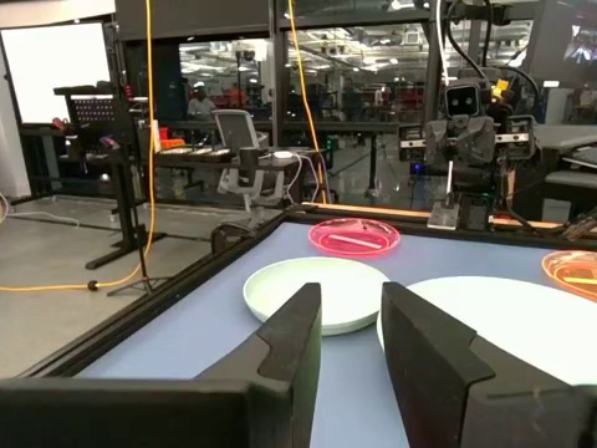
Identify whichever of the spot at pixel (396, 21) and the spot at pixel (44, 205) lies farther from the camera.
spot at pixel (44, 205)
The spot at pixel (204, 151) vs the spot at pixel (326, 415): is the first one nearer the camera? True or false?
false
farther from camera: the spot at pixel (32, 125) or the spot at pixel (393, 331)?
spot at pixel (32, 125)
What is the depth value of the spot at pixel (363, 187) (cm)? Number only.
349
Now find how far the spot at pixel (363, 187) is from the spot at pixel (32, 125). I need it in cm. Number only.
325
